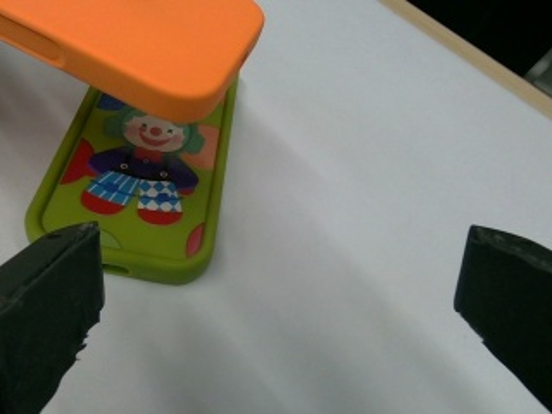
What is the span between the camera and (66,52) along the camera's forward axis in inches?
3.82

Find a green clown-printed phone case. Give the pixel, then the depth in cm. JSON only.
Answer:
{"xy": [138, 195], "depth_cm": 15.8}

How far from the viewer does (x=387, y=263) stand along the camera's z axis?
0.193m

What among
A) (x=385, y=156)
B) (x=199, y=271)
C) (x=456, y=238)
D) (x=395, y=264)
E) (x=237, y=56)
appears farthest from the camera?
(x=385, y=156)

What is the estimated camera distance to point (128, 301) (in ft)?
0.469

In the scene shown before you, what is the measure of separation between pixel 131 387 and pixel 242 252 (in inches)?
2.77

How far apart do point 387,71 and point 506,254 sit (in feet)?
0.836

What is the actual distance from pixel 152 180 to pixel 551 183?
266 millimetres

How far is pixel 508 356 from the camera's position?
0.079 metres

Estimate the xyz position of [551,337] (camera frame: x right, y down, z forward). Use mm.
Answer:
(48, 23, 71)

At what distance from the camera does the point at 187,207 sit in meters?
0.162

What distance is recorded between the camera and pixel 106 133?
172 mm

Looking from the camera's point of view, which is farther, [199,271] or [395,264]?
[395,264]

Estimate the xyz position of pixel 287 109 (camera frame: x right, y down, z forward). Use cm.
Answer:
(0.6, -6.2, 23.9)

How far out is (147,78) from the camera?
0.317 ft

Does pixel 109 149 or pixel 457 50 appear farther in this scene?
pixel 457 50

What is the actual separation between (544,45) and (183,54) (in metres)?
1.578

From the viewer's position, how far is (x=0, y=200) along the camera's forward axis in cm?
14.9
